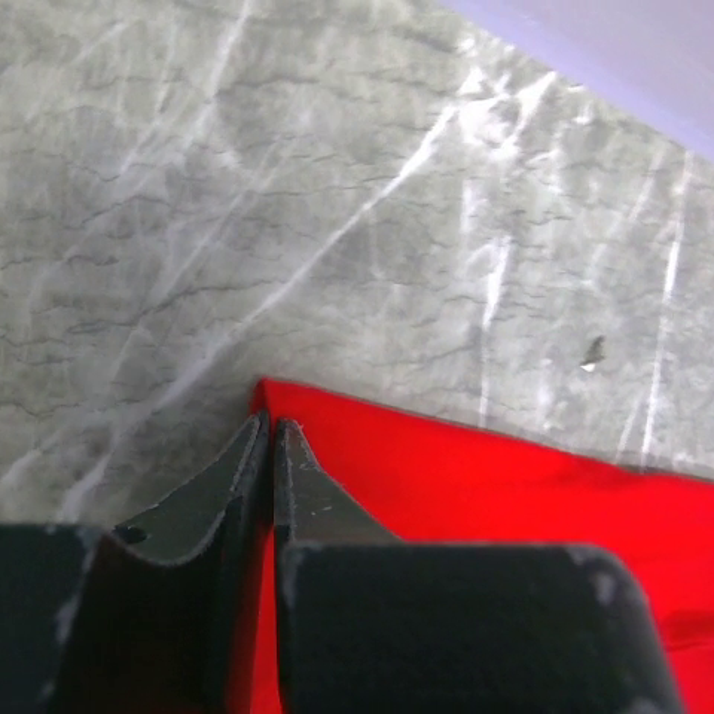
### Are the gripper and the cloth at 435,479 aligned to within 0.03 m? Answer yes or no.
no

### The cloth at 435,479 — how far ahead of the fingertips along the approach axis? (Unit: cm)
1.2 cm more.

